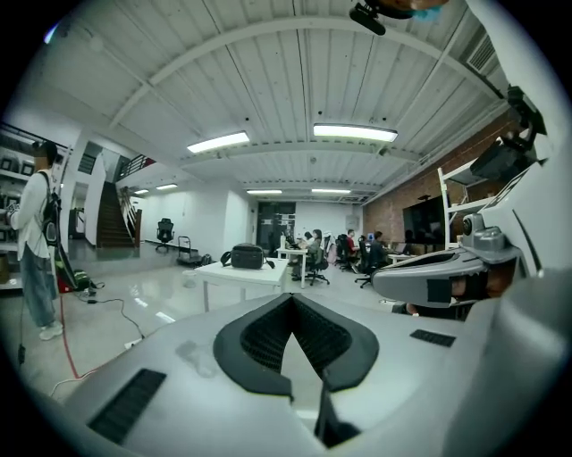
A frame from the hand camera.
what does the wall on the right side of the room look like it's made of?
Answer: reddish-brown brick
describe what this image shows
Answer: A fisheye view over a grey robot gripper with black ribbed fingers, looking into a bright open office where a person stands at left and several others sit at desks in the background.
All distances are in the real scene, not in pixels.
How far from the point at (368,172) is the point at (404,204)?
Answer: That's roughly 1.26 m.
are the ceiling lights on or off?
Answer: on
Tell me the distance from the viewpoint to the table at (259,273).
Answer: The depth is 0.89 m.
